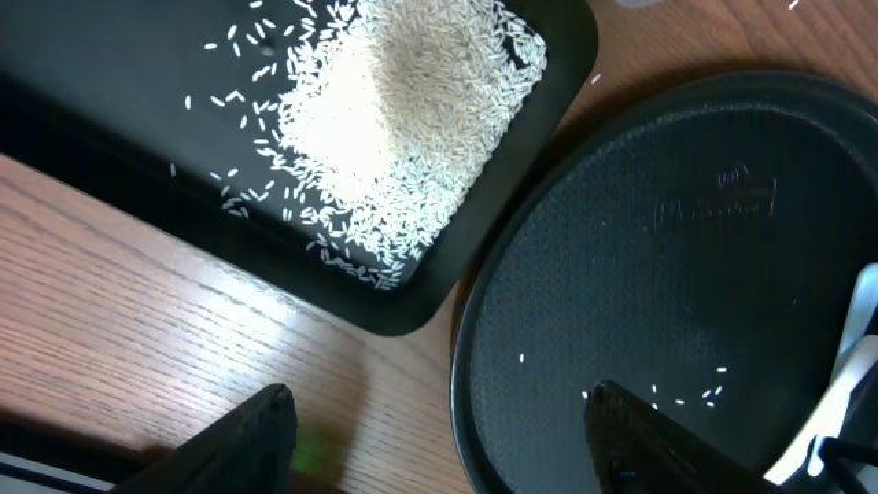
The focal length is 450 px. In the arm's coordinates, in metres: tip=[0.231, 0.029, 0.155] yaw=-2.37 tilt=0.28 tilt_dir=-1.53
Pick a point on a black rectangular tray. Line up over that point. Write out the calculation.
Black rectangular tray: at (104, 63)
Spot straight below the gripper: (385, 236)
Error right in the picture ≈ -0.129 m
Error up in the picture ≈ 0.087 m
Picture right, in the arm's axes = (cos(yaw), sin(yaw)) = (cos(-2.37), sin(-2.37)) = (-0.717, -0.697)
Picture up, in the arm's axes = (-sin(yaw), cos(yaw)) = (0.697, -0.717)
Move = error right × picture right + error up × picture up = -0.129 × (-0.717, -0.697) + 0.087 × (0.697, -0.717) = (0.153, 0.028) m
Target = tip + move = (0.231, 0.029) + (0.153, 0.028) = (0.384, 0.057) m
Distance to move = √(0.153² + 0.028²) = 0.156 m
Lined up to begin with (within 0.02 m)? 0.156 ≥ 0.02, so no
